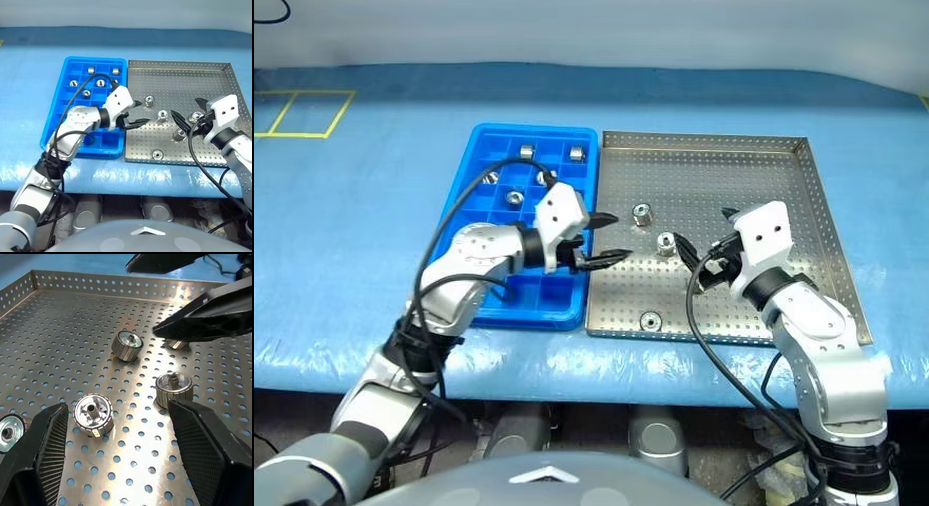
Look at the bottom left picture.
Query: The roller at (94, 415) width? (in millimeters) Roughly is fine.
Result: Roughly 38 mm.
